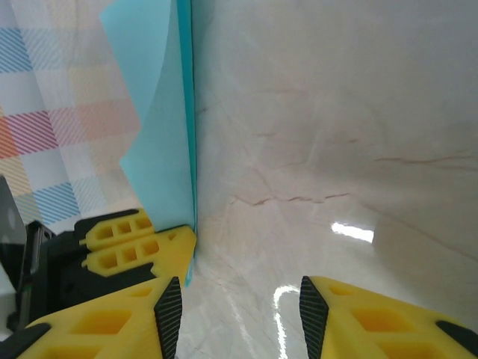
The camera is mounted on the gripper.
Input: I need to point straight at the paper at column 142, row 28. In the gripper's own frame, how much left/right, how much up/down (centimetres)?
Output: left by 6 centimetres and up by 8 centimetres
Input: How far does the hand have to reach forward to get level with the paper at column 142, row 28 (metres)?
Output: ~0.12 metres
